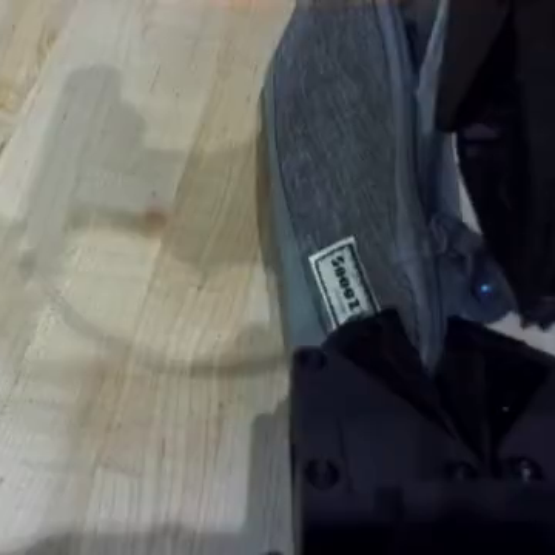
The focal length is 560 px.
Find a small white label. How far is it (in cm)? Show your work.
Pixel: (336, 267)
Endpoints: (320, 290), (364, 275)
Apparent span = √((364 - 320)² + (290 - 275)²) = 46 px
Real span ≈ 1.8 cm
Distance from the camera = focal length · real span / apparent span = 560 · 1.8 / 46 = 21.9 cm
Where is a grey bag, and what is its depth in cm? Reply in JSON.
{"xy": [381, 252], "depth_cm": 21.7}
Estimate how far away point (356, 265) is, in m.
0.216
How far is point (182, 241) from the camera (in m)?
0.269
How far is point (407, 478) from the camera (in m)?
0.122
